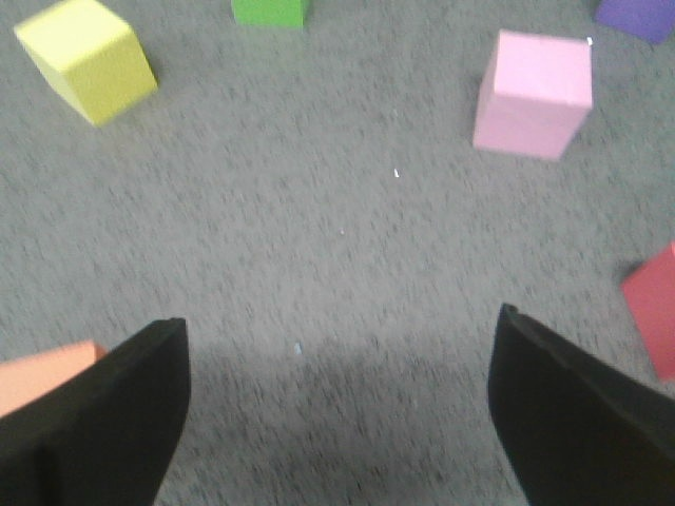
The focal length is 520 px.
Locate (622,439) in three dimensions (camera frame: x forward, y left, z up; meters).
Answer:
(0.071, -0.038, -0.028)

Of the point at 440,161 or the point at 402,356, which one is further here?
the point at 440,161

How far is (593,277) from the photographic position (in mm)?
333

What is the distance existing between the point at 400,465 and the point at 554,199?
0.206 metres

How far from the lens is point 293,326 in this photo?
0.320 m

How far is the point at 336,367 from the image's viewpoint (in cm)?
30.7

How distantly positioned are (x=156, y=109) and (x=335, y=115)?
141mm

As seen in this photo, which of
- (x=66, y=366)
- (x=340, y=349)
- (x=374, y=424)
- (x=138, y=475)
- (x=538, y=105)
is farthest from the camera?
(x=538, y=105)

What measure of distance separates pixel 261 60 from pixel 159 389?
38.1cm

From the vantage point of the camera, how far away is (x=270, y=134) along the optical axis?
39.5cm

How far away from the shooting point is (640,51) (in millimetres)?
433

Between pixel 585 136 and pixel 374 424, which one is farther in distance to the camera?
pixel 585 136

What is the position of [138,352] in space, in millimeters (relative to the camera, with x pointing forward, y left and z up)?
(91, 35, -22)

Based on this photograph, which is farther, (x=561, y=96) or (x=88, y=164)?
(x=88, y=164)

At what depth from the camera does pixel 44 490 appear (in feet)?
0.212

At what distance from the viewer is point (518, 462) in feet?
0.317

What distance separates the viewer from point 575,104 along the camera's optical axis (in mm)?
329

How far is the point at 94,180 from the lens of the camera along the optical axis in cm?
37.5

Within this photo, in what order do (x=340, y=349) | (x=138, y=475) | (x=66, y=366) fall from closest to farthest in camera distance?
(x=138, y=475), (x=66, y=366), (x=340, y=349)

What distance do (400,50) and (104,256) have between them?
0.283 m

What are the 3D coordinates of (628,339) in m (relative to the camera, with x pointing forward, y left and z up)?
(0.313, -0.174, -0.066)

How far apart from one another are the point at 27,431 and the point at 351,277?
273 mm

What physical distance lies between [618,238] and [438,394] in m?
0.164
